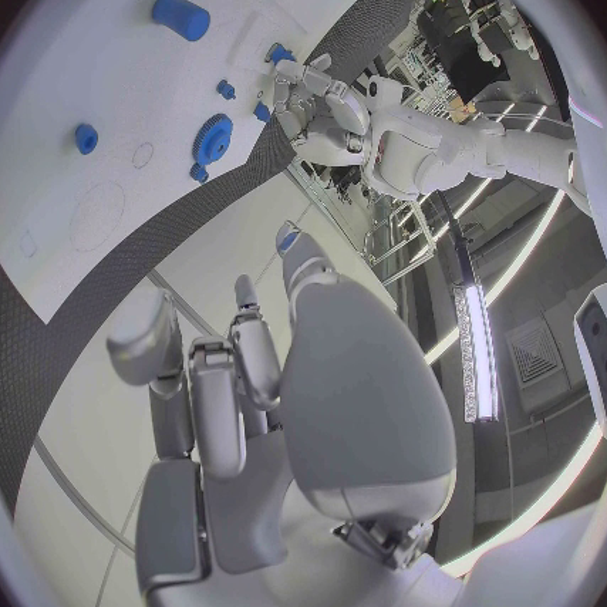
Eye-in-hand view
Need depth of the gear at (215, 137) from the camera.
7.8 inches

Tell me how far into the scene the point at (438, 307) sits, measured from the camera.
96.0 inches

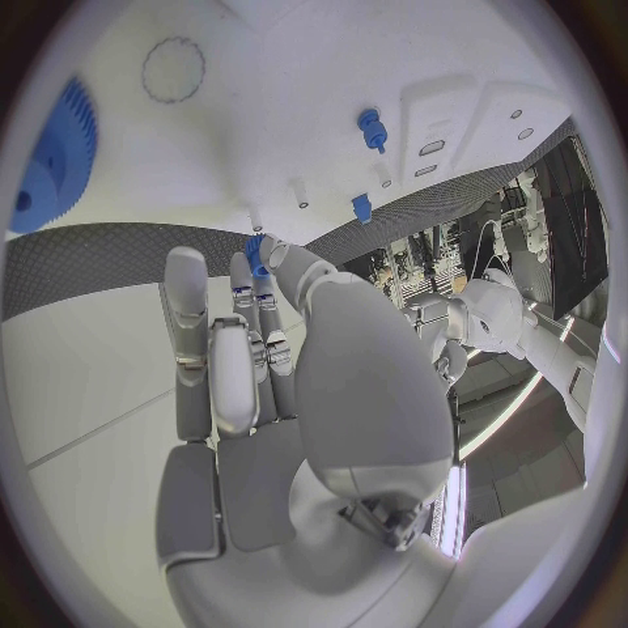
Need depth of the point at (175, 225) from the camera.
4.7 inches

Tell me how far into the scene the point at (431, 208) sits, measured from the camera.
11.8 inches

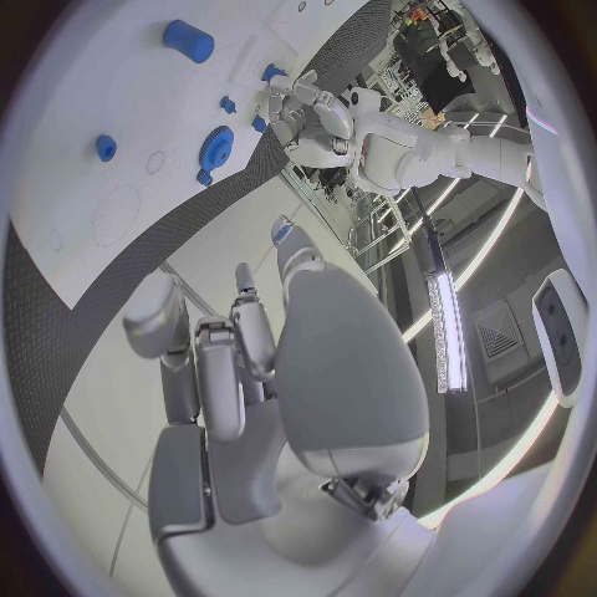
Need depth of the gear at (219, 146) from the camera.
7.6 inches

Tell me how far into the scene the point at (182, 187) sits, measured from the camera.
8.1 inches

